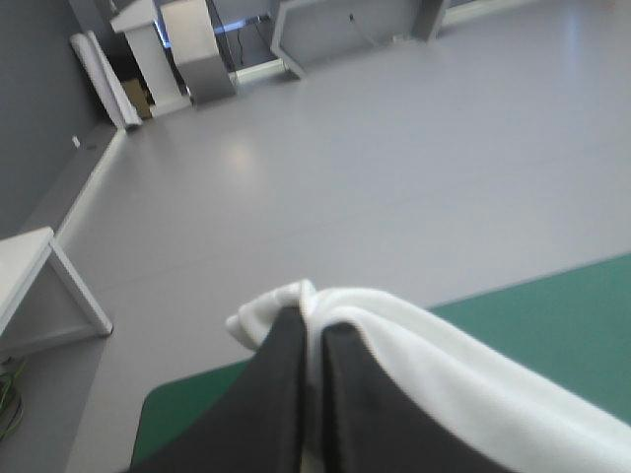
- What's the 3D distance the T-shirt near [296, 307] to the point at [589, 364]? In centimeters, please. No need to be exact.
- Approx. 70 centimeters.
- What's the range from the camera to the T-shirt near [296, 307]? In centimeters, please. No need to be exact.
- Approx. 11 centimeters.
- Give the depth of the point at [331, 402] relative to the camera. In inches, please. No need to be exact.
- Approx. 3 inches.
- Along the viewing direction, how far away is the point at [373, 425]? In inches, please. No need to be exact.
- Approx. 3 inches.
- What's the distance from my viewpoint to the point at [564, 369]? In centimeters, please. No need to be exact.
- Approx. 67 centimeters.
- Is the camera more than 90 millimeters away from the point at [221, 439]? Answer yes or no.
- No.
